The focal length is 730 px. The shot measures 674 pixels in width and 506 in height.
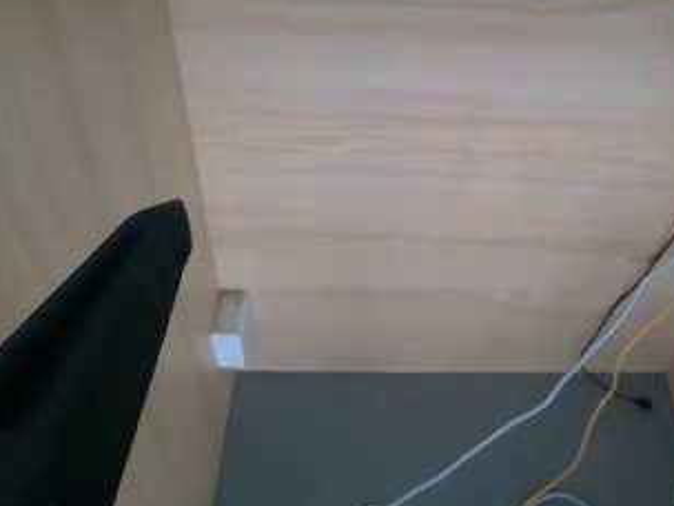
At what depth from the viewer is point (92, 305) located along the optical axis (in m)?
0.10

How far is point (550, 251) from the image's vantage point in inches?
38.06

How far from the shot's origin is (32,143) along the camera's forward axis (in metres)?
0.46

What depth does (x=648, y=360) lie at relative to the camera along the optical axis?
112.9 cm

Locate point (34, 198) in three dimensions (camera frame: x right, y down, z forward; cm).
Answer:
(-18.2, -3.2, 46.4)

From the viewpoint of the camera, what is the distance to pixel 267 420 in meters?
1.12

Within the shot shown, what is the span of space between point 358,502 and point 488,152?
20.98 inches

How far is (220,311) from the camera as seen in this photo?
99.8 cm

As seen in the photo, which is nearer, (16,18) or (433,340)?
(16,18)

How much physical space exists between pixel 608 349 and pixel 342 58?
64.9cm

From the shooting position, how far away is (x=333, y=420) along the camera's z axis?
1.11m

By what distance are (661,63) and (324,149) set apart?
1.268 ft

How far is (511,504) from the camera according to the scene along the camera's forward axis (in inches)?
40.48

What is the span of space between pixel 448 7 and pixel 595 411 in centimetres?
69.4

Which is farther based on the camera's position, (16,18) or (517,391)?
(517,391)

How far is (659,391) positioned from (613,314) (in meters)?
0.18

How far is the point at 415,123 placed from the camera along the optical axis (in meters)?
0.82

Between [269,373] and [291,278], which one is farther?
[269,373]

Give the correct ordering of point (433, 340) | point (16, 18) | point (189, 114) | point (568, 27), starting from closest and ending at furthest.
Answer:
1. point (16, 18)
2. point (568, 27)
3. point (189, 114)
4. point (433, 340)

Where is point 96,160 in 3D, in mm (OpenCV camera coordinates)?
(-175, -66, 557)

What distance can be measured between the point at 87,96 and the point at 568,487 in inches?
33.56

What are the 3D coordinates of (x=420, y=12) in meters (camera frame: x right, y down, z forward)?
(0.084, -0.240, 0.727)

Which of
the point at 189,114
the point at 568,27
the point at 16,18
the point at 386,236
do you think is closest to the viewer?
the point at 16,18
